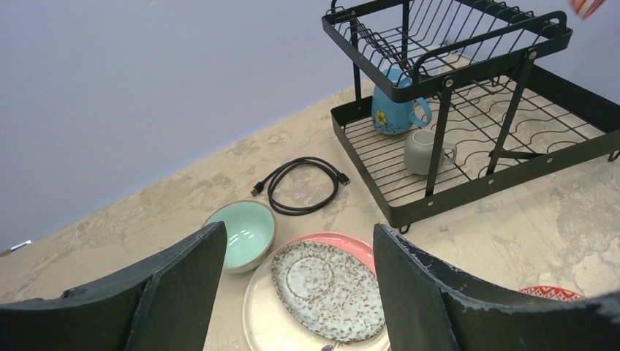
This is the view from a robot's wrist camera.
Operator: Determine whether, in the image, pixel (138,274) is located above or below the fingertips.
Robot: below
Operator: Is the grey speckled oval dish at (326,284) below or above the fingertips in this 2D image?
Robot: below
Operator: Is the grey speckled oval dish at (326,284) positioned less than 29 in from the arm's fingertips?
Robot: yes
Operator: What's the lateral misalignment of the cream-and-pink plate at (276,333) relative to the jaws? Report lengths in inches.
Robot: left 1.6 in
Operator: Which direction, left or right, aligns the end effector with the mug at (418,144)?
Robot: right
